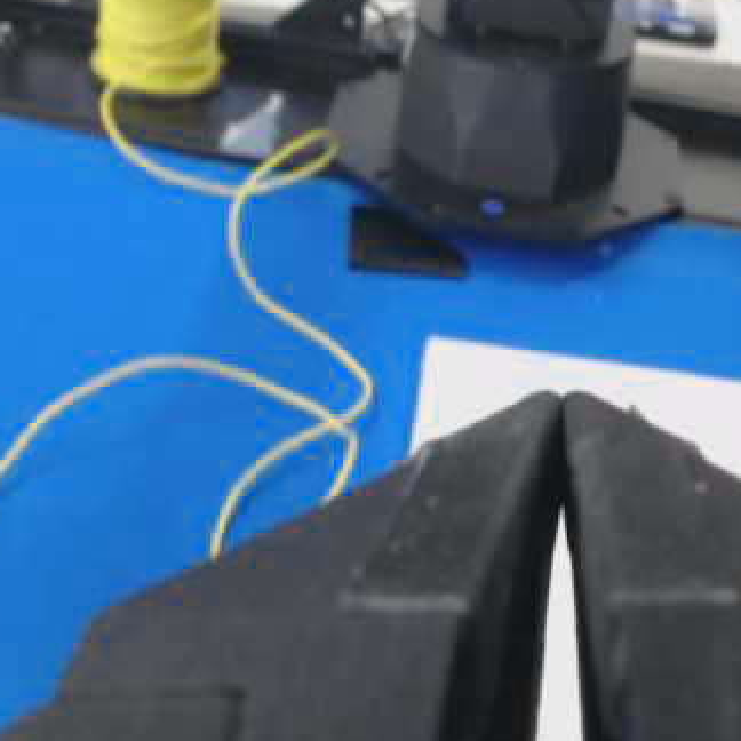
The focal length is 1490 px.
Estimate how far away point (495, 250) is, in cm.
73.1
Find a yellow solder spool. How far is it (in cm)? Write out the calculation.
Position in the image: (163, 5)
Endpoints: (97, 6), (218, 6)
Span in pixels = 218 − 97 = 121 px
Actual span ≈ 6.3 cm
Distance from the camera = focal length × actual span ÷ span in pixels = 1490 × 6.3 ÷ 121 = 77.6 cm
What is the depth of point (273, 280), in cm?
67.9
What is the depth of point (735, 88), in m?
1.02
